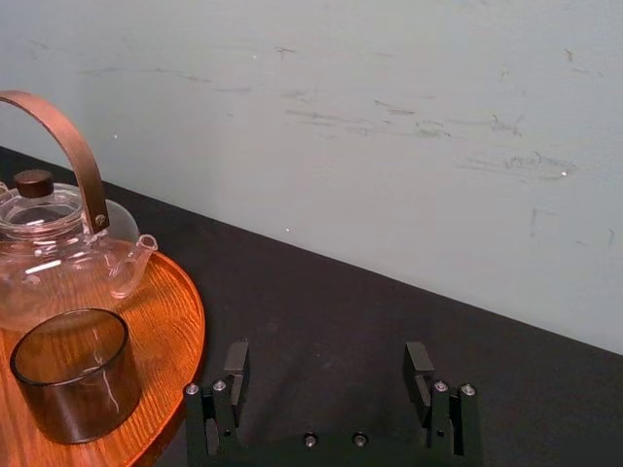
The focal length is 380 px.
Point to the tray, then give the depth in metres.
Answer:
(180,321), 0.348 metres

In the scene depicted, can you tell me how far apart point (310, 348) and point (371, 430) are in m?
0.09

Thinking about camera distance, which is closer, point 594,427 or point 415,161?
point 594,427

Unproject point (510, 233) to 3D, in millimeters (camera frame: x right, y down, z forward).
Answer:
(188, -5, 365)

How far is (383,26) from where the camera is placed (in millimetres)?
335

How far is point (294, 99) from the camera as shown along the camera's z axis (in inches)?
15.82

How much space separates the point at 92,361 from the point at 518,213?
1.248 feet

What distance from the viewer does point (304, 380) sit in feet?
1.01

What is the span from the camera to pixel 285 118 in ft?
1.36

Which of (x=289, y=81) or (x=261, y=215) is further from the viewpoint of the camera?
(x=261, y=215)

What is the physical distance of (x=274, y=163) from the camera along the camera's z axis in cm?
44.8

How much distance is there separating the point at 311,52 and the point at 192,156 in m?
0.21

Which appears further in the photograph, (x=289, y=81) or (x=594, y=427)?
(x=289, y=81)

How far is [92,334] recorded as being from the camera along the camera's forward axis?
0.907ft

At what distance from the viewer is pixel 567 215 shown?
33.6 centimetres

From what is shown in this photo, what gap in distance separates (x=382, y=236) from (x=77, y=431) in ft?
1.04

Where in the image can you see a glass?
(77, 383)

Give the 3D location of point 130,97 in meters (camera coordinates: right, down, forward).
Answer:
(-0.243, -0.188, 0.505)

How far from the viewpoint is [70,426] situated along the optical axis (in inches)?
9.27
